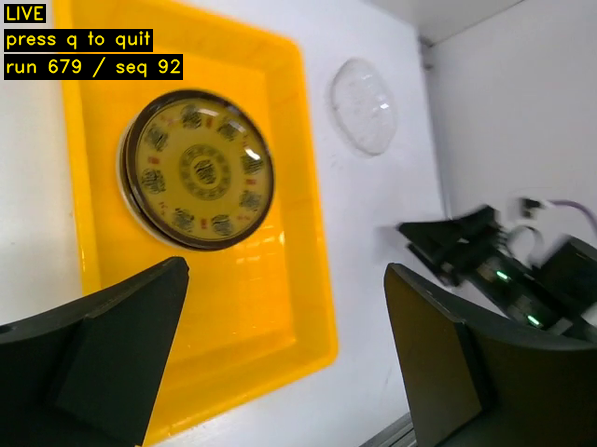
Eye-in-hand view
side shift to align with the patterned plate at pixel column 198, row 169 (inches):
3.6 left
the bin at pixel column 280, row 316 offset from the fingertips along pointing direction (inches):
4.4
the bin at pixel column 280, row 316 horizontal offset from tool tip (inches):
0.6 left
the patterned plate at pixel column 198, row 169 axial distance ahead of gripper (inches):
7.1
